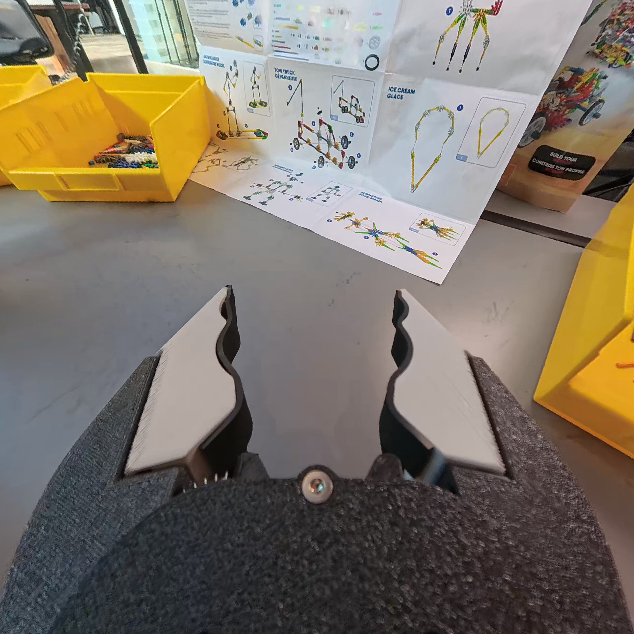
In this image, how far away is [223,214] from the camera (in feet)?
1.268

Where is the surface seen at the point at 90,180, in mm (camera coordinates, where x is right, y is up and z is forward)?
(-305, 184, 359)

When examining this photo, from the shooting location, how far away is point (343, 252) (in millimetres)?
335

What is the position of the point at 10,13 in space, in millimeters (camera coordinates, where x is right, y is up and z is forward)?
(-2435, 2409, 2110)

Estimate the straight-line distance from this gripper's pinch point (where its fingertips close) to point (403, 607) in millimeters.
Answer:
128

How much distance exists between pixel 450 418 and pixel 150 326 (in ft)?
0.893

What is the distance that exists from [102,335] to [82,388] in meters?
0.053

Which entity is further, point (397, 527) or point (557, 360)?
point (557, 360)

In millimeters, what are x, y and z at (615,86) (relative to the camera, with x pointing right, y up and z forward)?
(339, 263, 302)

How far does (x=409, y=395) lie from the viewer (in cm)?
7.6

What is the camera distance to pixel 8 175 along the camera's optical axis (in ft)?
1.136

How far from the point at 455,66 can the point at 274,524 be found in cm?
45.9

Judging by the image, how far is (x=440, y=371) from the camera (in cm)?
8.3

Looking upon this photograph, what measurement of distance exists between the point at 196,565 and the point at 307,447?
16.0cm

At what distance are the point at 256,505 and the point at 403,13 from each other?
482 millimetres

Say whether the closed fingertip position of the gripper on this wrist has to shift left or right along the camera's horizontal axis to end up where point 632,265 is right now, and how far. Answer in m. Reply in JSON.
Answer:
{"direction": "right", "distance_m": 0.205}

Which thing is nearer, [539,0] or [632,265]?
[632,265]

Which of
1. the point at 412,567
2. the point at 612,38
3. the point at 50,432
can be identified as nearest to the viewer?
the point at 412,567

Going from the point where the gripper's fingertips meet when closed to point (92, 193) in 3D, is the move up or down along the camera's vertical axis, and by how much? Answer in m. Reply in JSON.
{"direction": "up", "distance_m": 0.163}

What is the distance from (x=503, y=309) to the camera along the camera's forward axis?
28.0 centimetres

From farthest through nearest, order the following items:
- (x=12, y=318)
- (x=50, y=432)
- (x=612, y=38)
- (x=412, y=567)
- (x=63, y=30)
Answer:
1. (x=63, y=30)
2. (x=612, y=38)
3. (x=12, y=318)
4. (x=50, y=432)
5. (x=412, y=567)

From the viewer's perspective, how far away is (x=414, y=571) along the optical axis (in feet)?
0.137

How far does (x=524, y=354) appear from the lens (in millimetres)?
245

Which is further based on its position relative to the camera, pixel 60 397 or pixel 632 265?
pixel 60 397

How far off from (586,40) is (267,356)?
0.511m

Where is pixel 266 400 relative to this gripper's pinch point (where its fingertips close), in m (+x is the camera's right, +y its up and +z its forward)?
(-0.040, -0.081, 0.061)

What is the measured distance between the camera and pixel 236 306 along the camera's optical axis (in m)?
0.275
